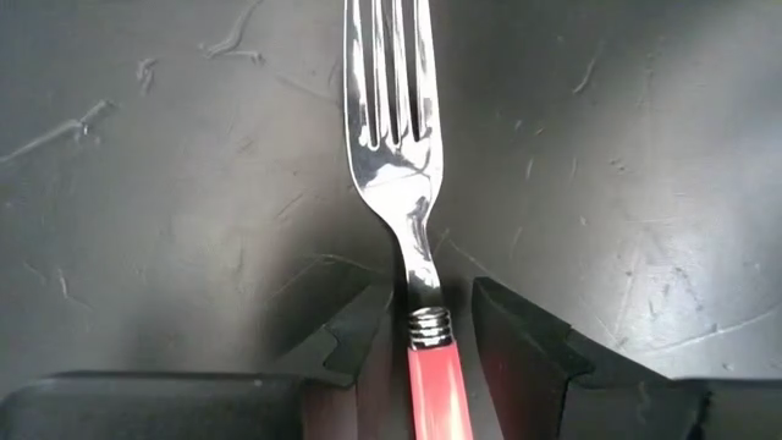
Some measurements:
Query: What is the vertical displacement of the pink-handled fork @ <409, 209> from the gripper axis in the end effector's frame? No need to be exact. Reply in plain English.
Result: About 2 cm up.
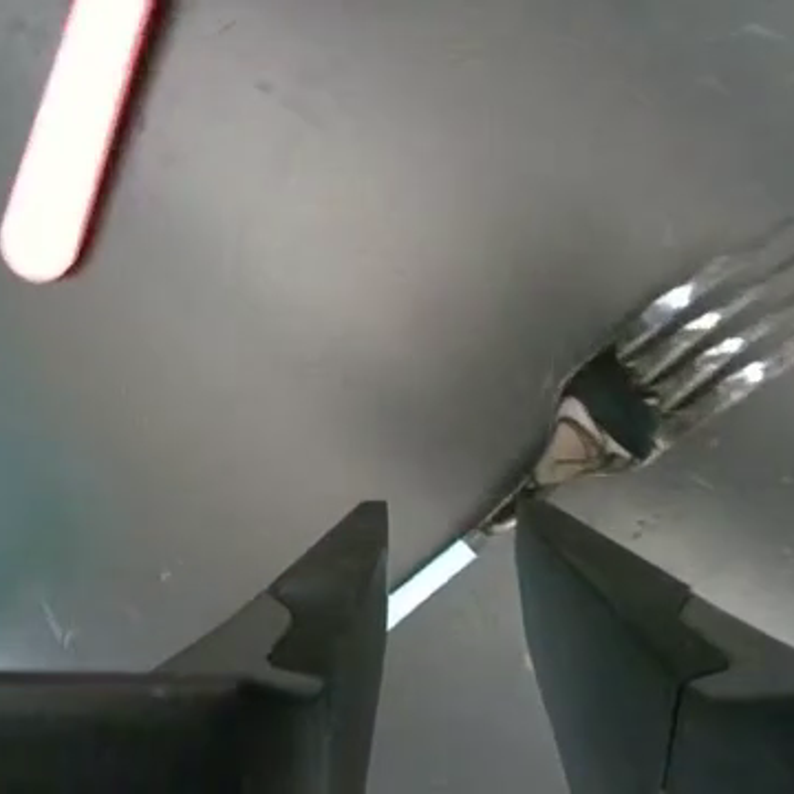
Query: What is the vertical displacement of the light-blue fork @ <676, 362> from the gripper axis in the end effector's frame? No need to be exact. Reply in plain English.
Result: About 1 cm up.
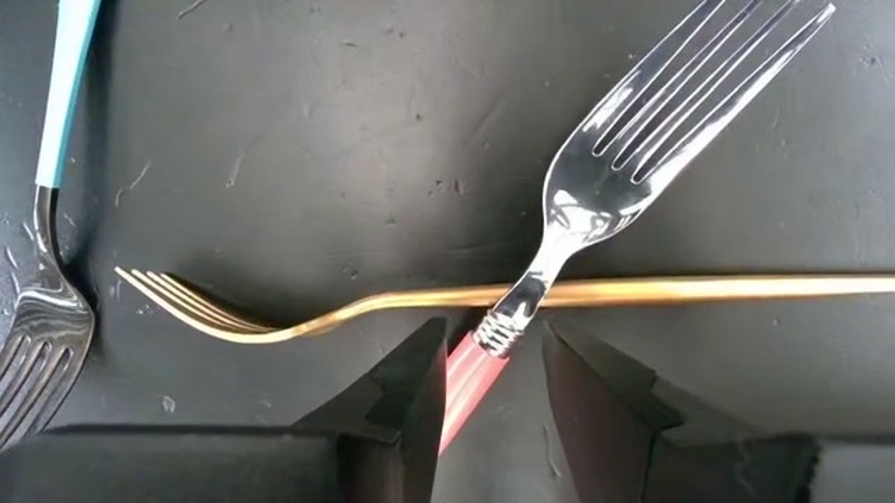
Query: What is the vertical displacement of the light-blue fork @ <59, 126> from the gripper axis in the end effector's frame? No need to be exact. Reply in plain English.
Result: About 5 cm up.
